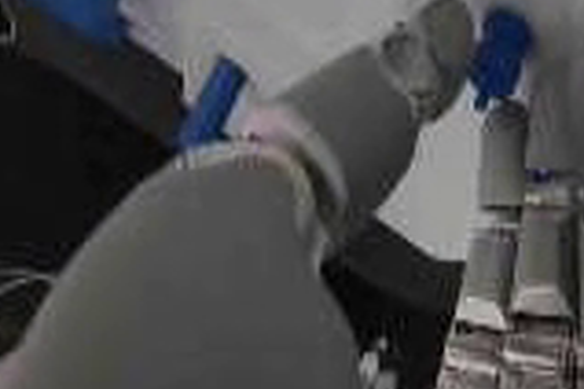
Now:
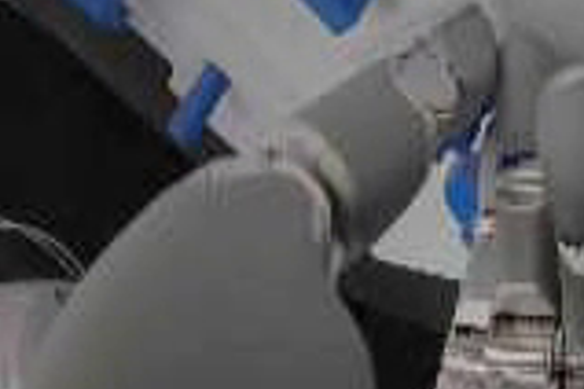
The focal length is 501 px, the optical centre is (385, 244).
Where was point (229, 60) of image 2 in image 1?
[244, 49]
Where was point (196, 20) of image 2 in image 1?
[199, 7]
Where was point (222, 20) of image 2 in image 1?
out of view
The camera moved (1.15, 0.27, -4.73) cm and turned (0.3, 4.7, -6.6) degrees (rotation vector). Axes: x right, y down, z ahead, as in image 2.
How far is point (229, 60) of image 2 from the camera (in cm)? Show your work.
Same point in image 1: (244, 49)
Lens distortion: too large to triangulate
Depth by eye: about 24.2 cm
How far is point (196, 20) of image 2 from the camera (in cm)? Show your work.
Same point in image 1: (199, 7)
Lens distortion: too large to triangulate
Depth by eye: about 24.5 cm
